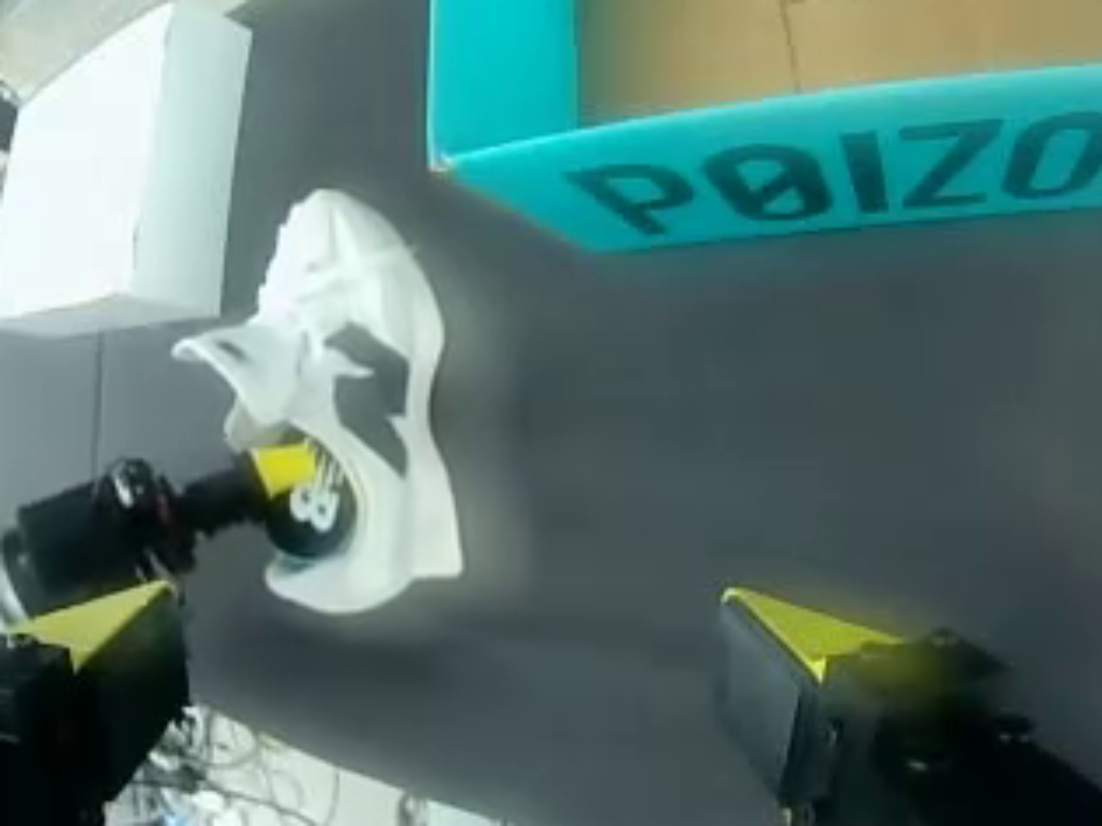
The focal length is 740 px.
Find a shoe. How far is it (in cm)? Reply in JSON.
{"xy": [330, 362], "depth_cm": 44.6}
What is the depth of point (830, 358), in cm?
35.2
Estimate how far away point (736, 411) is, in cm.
37.9
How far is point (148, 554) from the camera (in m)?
0.369
